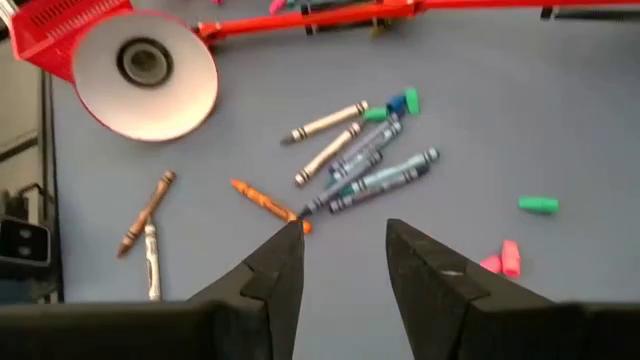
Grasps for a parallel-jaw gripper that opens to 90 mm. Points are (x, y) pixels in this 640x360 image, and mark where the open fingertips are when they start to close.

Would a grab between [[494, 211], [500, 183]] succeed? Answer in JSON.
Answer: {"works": false, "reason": "misses"}

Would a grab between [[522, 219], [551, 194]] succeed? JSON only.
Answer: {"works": false, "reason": "slips"}

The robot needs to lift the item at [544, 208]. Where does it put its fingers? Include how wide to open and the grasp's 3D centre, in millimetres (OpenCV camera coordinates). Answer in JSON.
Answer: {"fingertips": [[534, 225], [538, 188]], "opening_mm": 31, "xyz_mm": [164, 21, 242]}

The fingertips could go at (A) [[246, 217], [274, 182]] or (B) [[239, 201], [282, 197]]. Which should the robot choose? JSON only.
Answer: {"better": "A", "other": "slips"}

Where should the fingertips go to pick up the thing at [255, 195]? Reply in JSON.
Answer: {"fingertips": [[249, 212], [268, 185]]}

